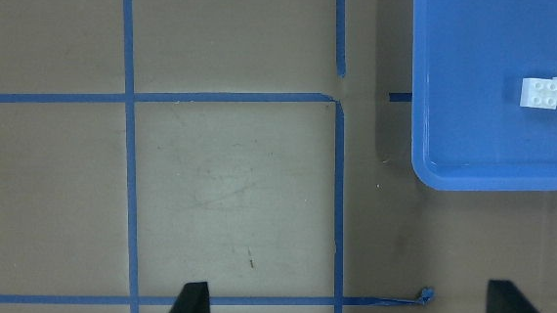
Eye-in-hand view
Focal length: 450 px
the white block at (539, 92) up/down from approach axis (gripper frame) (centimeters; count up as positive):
5.3
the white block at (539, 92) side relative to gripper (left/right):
right
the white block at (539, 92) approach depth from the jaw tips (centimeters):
34.5
